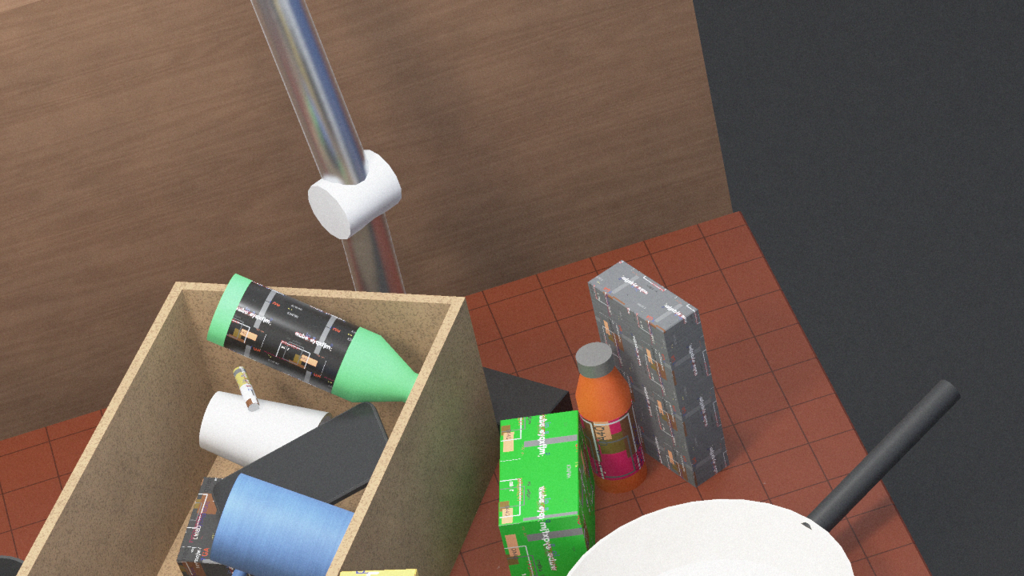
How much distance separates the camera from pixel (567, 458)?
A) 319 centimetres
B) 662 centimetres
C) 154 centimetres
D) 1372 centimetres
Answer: A
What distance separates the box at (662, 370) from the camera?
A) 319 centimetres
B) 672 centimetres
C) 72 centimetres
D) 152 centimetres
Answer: A
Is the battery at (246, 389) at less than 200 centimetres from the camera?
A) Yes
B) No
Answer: B
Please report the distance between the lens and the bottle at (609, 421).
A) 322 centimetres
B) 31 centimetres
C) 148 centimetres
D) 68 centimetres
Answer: A
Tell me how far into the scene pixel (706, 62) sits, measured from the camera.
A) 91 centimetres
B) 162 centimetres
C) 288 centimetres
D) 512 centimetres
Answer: D
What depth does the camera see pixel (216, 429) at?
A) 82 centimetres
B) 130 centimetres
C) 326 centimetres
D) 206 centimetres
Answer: C
